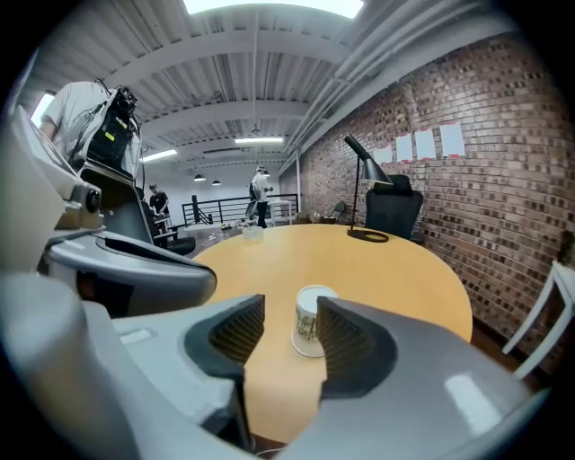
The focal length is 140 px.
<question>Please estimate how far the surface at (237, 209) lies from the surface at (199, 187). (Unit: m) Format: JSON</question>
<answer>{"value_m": 2.019}</answer>
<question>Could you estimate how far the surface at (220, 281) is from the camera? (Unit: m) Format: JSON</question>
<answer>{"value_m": 0.349}</answer>
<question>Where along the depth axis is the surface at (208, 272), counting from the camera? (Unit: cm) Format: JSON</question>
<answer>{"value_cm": 8.8}</answer>
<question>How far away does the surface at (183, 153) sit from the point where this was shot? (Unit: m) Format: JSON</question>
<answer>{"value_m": 3.598}</answer>
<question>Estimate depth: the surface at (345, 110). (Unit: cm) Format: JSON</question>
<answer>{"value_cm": 194.2}</answer>
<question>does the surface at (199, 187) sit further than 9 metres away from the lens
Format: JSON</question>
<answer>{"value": false}</answer>
